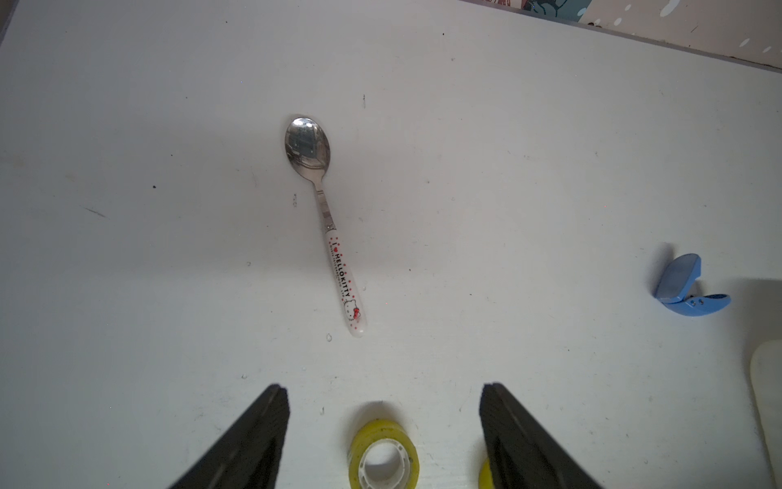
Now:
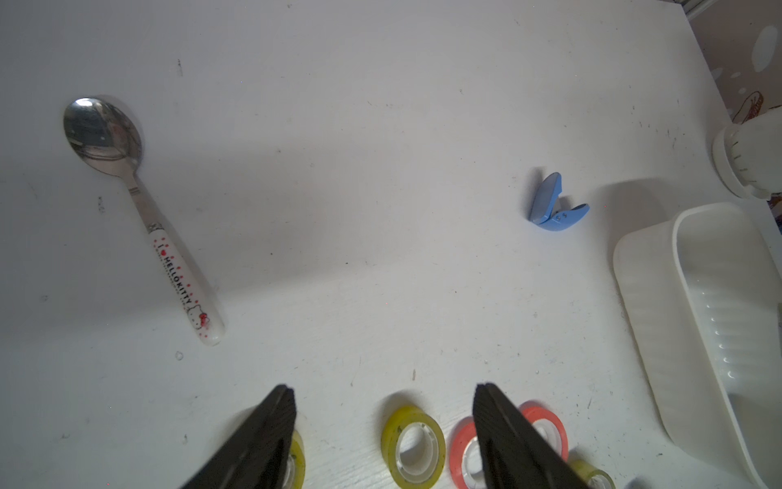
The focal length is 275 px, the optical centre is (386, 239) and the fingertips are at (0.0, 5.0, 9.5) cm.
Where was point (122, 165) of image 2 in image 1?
[318, 173]
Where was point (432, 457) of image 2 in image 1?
out of view
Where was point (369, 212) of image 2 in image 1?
[496, 253]
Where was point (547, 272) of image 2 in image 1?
[668, 357]
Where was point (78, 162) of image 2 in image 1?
[286, 164]
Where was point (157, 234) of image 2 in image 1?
[333, 233]
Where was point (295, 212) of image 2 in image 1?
[433, 238]
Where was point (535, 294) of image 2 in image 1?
[652, 376]
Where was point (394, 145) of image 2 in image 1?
[527, 194]
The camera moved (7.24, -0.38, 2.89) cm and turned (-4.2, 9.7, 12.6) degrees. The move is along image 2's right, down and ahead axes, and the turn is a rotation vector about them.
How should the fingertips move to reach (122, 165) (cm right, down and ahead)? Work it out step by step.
Same point in image 1: (318, 173)
Lens distortion: small
With the camera's turn undone = (318, 173) rotated by (4.2, -9.7, -12.6) degrees = (248, 170)
Parallax in x = 248 - 122 = 126 px
Pixels from centre = 248 - 386 = -138 px
Depth = (focal length × move right - pixels from centre × move ahead) / parallax = (275 × 7.24 - (-138) × 2.89) / 126 = (1991 - (-398.82)) / 126 = 2389.82 / 126 = 19.0 cm
Right of the camera ≈ -18.3 cm
Down from the camera ≈ -4.8 cm
Offset = (right, down, depth) - fingertips = (-18.3, -4.8, 19.0) - (0.0, 5.0, 9.5) = (-18.3, -9.8, 9.5) cm
Between the fingers? no
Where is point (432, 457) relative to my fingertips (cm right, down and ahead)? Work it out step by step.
Same point in image 1: out of view, so can't triangulate
Estimated depth ≈ 20.4 cm
Right of the camera ≈ 3.4 cm
Down from the camera ≈ 15.2 cm
Offset = (right, down, depth) - fingertips = (3.4, 15.2, 20.4) - (0.0, 5.0, 9.5) = (3.4, 10.2, 10.9) cm
Between the fingers? no
